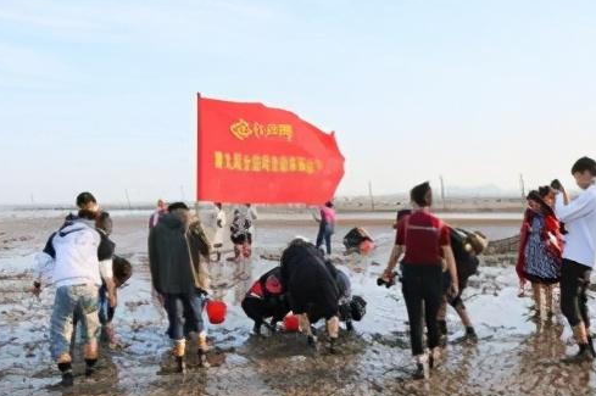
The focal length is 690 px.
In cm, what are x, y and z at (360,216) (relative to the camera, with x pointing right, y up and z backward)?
(423, -127, -4743)

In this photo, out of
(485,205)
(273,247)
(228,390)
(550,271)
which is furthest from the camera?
(485,205)

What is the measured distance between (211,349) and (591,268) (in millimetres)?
4144

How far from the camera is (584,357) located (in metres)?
6.94

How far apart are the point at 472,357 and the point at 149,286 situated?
7284 millimetres

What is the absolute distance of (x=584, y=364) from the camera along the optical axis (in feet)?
22.3

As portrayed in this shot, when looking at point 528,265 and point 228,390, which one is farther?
point 528,265

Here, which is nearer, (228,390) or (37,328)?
(228,390)

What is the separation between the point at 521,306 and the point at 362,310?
8.92ft

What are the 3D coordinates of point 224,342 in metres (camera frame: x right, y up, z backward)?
(-0.88, -1.74, -8.21)

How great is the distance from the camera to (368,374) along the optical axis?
21.9 feet

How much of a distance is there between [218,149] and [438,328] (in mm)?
3490

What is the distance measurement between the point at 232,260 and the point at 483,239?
32.9ft

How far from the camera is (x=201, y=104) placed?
28.0ft

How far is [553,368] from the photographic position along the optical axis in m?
6.68

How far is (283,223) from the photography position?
39.0 m

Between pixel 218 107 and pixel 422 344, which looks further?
pixel 218 107

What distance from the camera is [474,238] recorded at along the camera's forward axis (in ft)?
26.9

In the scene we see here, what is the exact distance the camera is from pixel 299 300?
304 inches

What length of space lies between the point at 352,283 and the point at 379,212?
38592 mm

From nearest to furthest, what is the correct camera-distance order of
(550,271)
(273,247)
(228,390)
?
(228,390) < (550,271) < (273,247)

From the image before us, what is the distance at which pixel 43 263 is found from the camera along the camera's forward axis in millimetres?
6635

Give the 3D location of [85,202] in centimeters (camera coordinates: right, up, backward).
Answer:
(-211, -5, -676)
